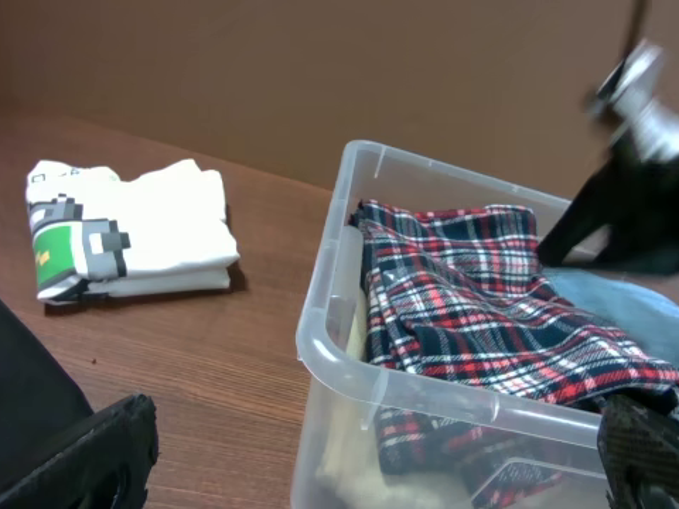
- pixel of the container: (331, 332)
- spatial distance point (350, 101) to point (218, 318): 0.327 m
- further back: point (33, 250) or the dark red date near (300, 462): not in frame
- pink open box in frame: false
